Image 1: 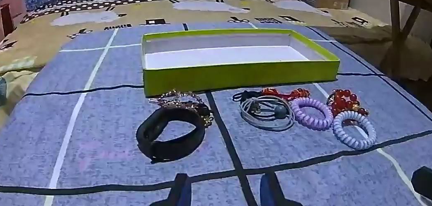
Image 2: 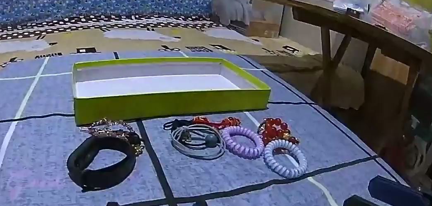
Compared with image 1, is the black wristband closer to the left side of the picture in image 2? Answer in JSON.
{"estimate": "yes"}
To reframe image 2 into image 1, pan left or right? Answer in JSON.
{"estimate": "left"}
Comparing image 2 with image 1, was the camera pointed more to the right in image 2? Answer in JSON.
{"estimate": "yes"}
